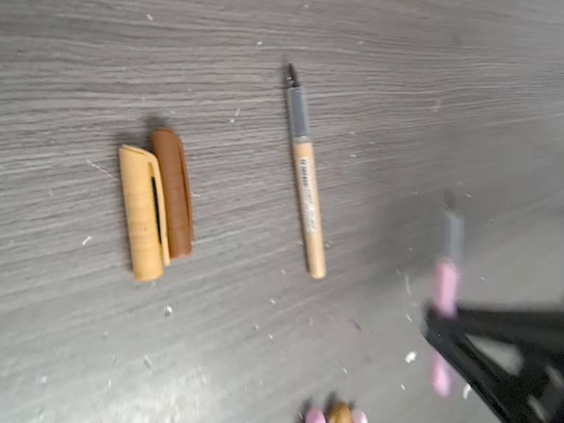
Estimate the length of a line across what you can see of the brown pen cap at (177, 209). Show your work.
True span ≈ 5.7 cm
Opposite edges: (164, 128), (185, 255)
Span in the image = √((185 - 164)² + (255 - 128)²) = 129 px
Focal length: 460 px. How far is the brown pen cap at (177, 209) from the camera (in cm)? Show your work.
Distance = focal length · true span / span in the image = 460 · 5.7 / 129 = 20.3 cm
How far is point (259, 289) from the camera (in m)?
0.268
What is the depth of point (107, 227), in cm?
21.1
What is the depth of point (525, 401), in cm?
26.1
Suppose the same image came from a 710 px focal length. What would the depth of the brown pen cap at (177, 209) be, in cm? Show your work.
Distance = focal length · true span / span in the image = 710 · 5.7 / 129 = 31.4 cm
